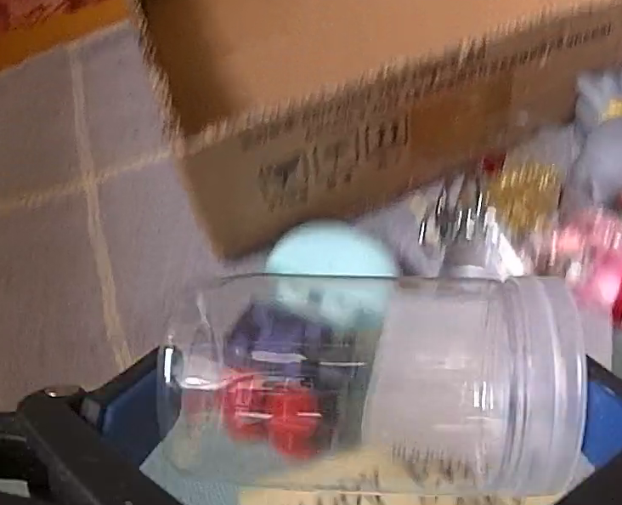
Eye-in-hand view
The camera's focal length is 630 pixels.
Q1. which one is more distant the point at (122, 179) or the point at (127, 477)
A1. the point at (122, 179)

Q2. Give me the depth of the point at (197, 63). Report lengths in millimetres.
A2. 370 mm

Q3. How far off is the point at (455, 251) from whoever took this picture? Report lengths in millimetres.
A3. 244 mm

